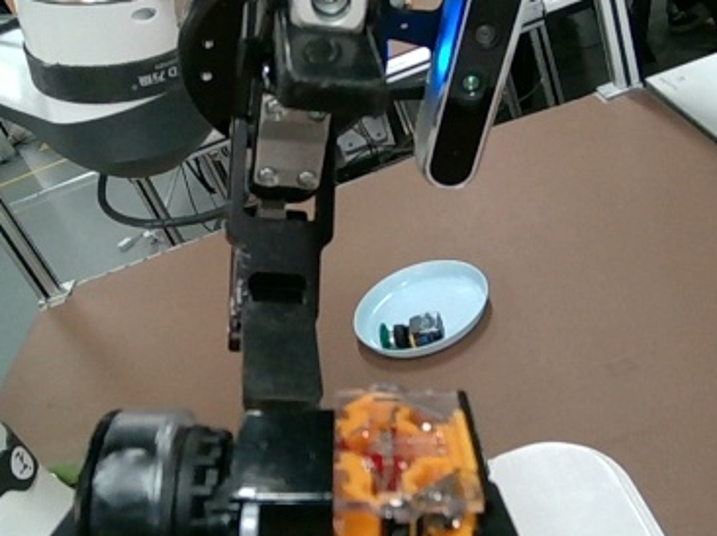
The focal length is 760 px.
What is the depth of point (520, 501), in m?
0.529
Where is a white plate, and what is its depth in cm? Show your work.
Position in the image: (449, 286)
Edge pixels: (355, 332), (487, 288)
Span in pixels = √((487 - 355)² + (332 - 288)²) = 139 px
True span ≈ 18.0 cm
Depth = focal length · true span / span in pixels = 760 · 18.0 / 139 = 98.4 cm
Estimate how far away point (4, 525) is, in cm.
81.3
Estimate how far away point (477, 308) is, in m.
0.950
